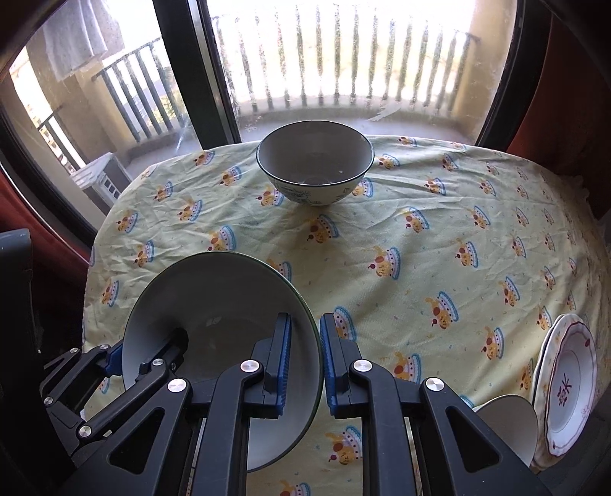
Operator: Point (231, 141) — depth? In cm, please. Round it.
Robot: 50
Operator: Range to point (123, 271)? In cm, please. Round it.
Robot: 25
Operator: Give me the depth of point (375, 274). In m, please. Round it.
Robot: 0.23
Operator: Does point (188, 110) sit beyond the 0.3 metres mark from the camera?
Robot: Yep
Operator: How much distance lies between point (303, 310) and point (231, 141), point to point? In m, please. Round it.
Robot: 0.53
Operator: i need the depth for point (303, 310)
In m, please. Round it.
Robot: 0.11
